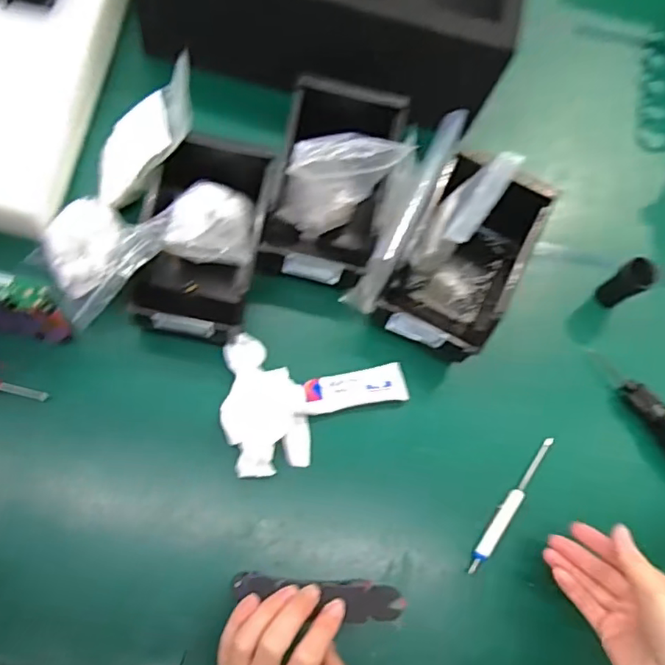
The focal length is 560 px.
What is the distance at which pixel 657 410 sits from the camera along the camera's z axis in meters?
0.57

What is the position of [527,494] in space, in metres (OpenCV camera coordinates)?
(0.177, 0.153, 0.530)

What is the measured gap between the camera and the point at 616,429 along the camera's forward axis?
0.57 metres

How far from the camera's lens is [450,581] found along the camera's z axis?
1.610 feet

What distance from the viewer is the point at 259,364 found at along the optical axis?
0.52 meters

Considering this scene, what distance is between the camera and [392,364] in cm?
55.5

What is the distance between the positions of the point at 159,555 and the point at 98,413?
0.479 ft

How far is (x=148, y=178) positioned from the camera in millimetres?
526

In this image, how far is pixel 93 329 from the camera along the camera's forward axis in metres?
0.49

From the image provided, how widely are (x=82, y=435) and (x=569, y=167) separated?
60.1 cm

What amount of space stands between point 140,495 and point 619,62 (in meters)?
0.73

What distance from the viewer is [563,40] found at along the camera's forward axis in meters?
0.76

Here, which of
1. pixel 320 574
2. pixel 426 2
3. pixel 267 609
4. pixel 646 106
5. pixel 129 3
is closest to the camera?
pixel 267 609

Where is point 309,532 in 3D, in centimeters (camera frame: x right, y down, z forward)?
(-2.1, 18.0, 48.4)

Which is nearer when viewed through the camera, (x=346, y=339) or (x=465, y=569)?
(x=465, y=569)

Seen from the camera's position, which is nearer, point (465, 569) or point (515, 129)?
point (465, 569)

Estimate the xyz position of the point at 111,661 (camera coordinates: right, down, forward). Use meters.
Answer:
(-0.194, 0.290, 0.441)

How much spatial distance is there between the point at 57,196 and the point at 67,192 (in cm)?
1.4

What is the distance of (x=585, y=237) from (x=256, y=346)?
0.38 meters

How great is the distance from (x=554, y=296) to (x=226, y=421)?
36.6 cm

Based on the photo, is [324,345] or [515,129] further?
[515,129]

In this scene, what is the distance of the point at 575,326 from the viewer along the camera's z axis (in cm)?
61.7

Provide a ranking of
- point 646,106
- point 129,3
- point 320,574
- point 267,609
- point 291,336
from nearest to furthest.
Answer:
point 267,609 < point 320,574 < point 291,336 < point 129,3 < point 646,106
